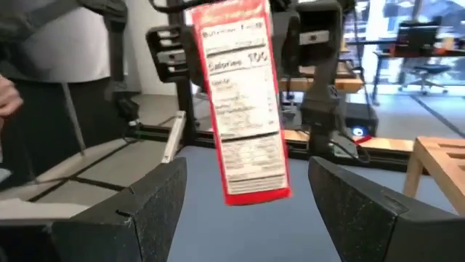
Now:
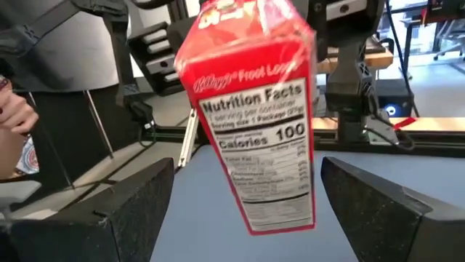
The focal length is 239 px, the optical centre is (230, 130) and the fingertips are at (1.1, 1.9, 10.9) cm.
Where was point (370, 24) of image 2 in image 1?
[332, 54]
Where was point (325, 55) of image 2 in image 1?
[299, 74]
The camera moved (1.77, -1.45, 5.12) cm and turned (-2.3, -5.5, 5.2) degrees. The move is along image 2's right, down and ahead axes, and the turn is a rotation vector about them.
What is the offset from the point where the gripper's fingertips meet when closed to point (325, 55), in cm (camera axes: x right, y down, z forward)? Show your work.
In image 1: (299, 74)
Lens distortion: small
With the camera's turn undone = (299, 74) rotated by (2.3, 5.5, -5.2) degrees = (319, 54)
Parallax in x = 319 − 325 = -6 px, too small to triangulate
Estimated depth ≈ 17.1 cm
Right of the camera = (x − centre x) × depth ÷ focal length = (325 − 230) × 17.1 ÷ 239 = 6.8 cm
Down from the camera = (y − centre y) × depth ÷ focal length = (55 − 130) × 17.1 ÷ 239 = -5.4 cm
Offset = (right, down, depth) − fingertips = (6.8, -5.4, 17.1) − (1.1, 1.9, 10.9) = (5.7, -7.3, 6.2) cm
Between the fingers? no
